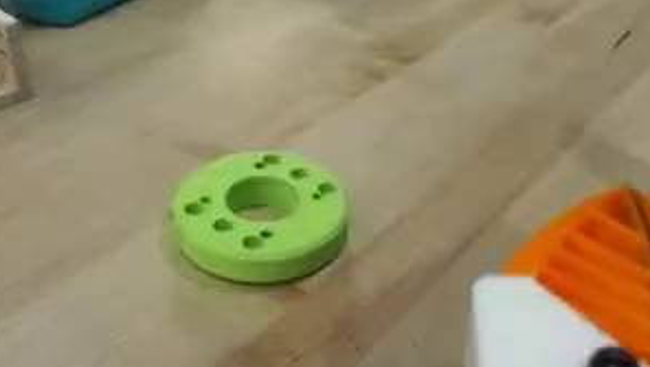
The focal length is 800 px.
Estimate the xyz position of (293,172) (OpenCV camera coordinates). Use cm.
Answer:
(-1.6, -0.6, 43.9)

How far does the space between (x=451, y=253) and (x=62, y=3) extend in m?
0.335

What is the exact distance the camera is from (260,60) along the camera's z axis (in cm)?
57.6

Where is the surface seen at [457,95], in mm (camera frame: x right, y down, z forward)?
(94, -62, 556)

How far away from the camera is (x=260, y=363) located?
0.358 m

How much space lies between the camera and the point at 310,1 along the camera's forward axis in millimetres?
658

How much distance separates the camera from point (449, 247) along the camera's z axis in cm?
42.6

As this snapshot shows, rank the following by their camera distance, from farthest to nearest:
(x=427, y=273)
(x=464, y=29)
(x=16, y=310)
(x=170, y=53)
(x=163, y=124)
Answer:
(x=464, y=29)
(x=170, y=53)
(x=163, y=124)
(x=427, y=273)
(x=16, y=310)

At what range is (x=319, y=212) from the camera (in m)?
0.411

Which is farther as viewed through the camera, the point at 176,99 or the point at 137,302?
the point at 176,99

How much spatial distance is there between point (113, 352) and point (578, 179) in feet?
0.942

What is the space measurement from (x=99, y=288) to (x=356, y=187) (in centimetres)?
15.0

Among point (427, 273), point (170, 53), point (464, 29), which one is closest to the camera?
point (427, 273)

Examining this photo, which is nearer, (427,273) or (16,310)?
(16,310)

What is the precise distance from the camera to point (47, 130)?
0.491 meters

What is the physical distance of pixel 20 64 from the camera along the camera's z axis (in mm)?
505

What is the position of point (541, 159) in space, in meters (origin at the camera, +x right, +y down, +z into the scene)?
(0.139, -0.016, 0.499)

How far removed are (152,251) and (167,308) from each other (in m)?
0.040

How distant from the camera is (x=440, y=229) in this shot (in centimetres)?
43.8

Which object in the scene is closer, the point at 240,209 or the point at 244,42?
the point at 240,209

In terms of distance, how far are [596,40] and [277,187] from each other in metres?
0.349

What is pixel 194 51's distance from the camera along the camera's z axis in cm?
57.8

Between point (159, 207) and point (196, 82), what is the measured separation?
13.1 centimetres
